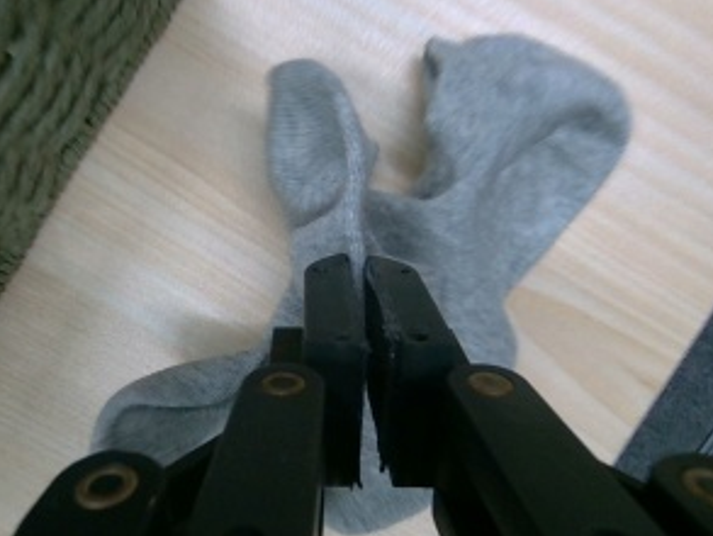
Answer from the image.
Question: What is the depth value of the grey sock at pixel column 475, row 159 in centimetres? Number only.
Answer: 13.4

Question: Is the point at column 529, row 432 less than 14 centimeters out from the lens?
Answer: Yes.

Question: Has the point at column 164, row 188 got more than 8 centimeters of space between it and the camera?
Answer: Yes.

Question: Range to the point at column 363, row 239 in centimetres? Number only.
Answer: 12.4

